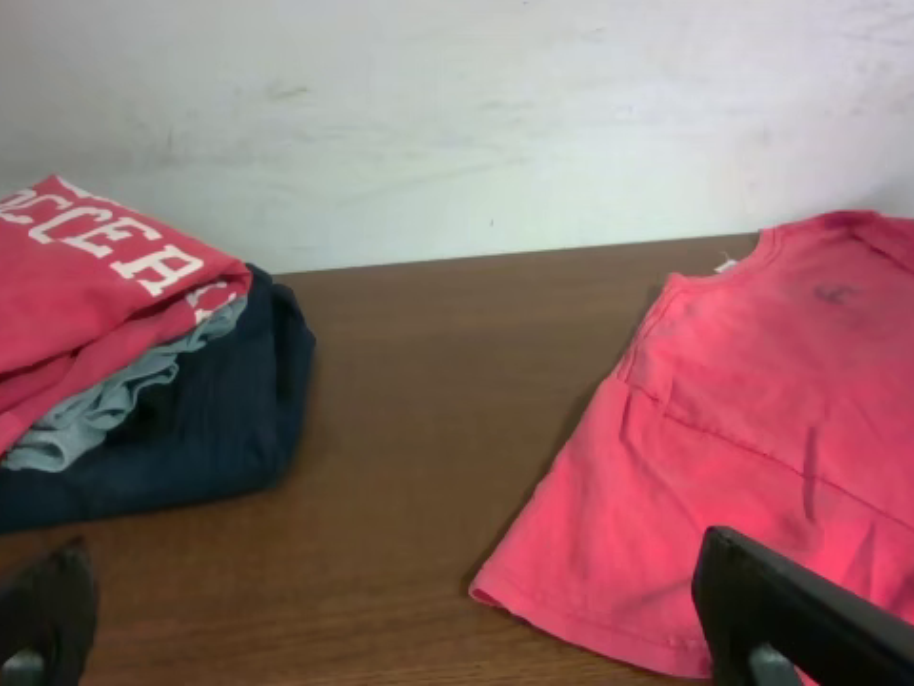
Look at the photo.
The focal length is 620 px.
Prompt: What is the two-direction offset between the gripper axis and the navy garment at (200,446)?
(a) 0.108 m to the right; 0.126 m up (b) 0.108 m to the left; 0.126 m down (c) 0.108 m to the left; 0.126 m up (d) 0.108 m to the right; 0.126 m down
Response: b

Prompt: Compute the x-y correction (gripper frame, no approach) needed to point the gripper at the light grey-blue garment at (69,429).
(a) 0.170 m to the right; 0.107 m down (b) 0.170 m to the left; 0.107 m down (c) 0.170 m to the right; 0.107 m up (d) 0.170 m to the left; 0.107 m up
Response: b

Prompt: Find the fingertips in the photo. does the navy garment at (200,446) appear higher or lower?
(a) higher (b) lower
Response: a

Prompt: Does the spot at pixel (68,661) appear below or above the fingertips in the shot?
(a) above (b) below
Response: b

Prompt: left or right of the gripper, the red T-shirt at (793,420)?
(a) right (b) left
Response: a

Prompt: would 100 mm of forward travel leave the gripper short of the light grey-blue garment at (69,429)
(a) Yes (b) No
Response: a

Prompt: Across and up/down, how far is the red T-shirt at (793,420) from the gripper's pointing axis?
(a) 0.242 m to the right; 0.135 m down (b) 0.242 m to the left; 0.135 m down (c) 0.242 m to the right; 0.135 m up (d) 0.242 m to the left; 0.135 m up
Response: a

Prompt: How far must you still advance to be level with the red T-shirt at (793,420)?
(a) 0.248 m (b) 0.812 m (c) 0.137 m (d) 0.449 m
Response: a

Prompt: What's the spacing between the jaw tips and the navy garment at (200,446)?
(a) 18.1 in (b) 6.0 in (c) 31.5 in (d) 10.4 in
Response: d

